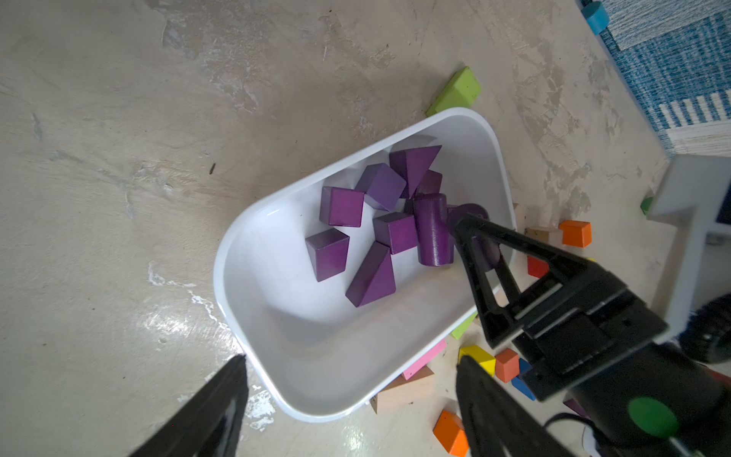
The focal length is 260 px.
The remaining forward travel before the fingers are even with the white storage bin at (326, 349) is 10.0 centimetres.
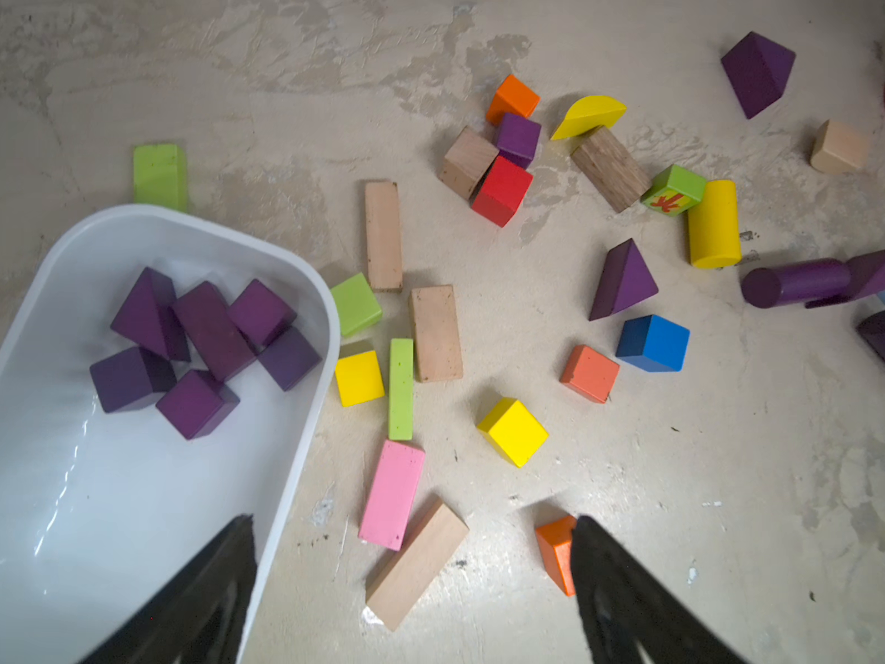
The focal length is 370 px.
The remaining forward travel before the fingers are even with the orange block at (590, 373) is 15.5 centimetres.
